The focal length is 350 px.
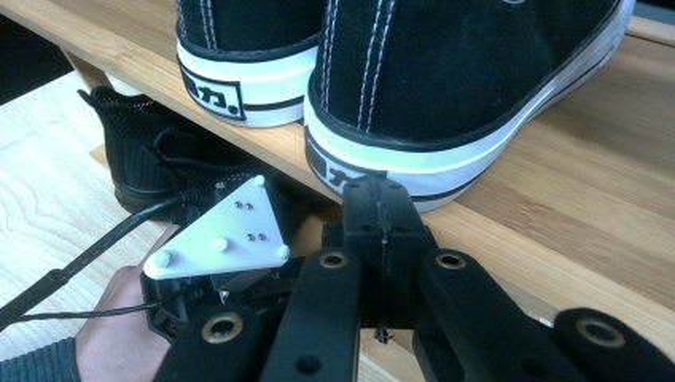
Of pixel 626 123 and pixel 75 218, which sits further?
pixel 75 218

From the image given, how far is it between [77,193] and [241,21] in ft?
1.118

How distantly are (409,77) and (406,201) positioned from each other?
0.039 m

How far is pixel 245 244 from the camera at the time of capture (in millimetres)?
172

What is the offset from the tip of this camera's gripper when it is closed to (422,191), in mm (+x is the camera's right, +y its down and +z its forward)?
(21, -6, 10)

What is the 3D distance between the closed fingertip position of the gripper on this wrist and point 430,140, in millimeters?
32

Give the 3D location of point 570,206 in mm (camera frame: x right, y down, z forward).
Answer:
(90, 6, 133)

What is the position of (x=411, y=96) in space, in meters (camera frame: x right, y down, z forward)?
(0.023, -0.029, 0.106)

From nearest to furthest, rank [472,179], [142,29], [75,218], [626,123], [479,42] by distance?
[479,42]
[472,179]
[626,123]
[142,29]
[75,218]

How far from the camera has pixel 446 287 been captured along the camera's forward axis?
65mm

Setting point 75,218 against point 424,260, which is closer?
point 424,260

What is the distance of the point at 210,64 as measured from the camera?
13.0 cm

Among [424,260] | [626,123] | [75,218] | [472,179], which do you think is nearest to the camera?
[424,260]

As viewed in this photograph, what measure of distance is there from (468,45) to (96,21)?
0.215 metres

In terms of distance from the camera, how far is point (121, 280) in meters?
0.219

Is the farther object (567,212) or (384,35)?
(567,212)

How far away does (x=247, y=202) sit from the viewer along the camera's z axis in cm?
19.3

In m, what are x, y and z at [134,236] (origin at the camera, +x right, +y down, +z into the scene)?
(-0.193, 0.044, 0.329)

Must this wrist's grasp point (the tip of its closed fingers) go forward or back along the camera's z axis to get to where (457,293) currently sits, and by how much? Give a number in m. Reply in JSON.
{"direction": "back", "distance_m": 0.049}

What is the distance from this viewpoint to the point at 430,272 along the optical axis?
0.069m

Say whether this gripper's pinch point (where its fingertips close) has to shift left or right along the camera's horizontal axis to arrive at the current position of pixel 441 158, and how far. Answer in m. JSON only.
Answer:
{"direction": "right", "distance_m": 0.026}

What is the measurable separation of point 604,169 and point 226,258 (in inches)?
6.64

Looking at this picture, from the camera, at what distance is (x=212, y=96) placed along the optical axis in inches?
5.43

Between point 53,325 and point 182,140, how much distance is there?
0.192 m

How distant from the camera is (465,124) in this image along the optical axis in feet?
0.364

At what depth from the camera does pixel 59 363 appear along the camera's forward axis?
19.6cm
